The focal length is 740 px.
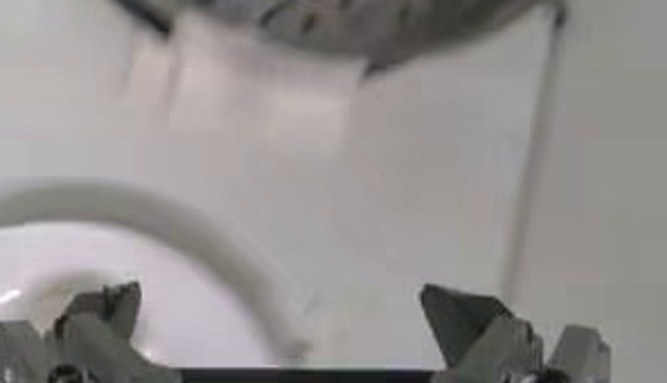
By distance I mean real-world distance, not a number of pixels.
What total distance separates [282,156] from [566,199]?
23.6 centimetres

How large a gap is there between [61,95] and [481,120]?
0.309 meters

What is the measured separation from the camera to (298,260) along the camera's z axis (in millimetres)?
524

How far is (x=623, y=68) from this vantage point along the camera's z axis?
24.49 inches

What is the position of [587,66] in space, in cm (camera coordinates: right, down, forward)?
(20.0, -10.1, 60.8)

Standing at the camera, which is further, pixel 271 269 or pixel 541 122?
pixel 541 122

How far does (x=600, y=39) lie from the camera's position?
2.008ft

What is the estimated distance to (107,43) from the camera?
0.468m

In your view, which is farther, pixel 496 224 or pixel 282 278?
pixel 496 224

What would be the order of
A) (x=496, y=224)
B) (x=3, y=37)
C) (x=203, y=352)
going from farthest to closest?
(x=496, y=224), (x=203, y=352), (x=3, y=37)

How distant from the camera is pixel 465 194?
1.876 feet

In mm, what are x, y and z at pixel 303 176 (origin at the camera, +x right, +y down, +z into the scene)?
(-23, -11, 523)

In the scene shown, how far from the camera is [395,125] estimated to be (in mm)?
548

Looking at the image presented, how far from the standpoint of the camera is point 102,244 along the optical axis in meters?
0.454

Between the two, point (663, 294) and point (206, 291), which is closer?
point (206, 291)

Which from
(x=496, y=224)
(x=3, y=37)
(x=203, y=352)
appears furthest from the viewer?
(x=496, y=224)

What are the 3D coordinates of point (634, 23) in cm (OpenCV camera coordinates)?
(24.4, -13.9, 62.4)

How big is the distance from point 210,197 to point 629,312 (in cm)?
35.8

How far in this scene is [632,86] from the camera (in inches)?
24.63

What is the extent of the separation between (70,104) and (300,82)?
21.2cm

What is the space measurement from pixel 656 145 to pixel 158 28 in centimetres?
46.2

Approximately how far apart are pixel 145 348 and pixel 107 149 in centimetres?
13.2

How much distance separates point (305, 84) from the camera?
1.047 ft
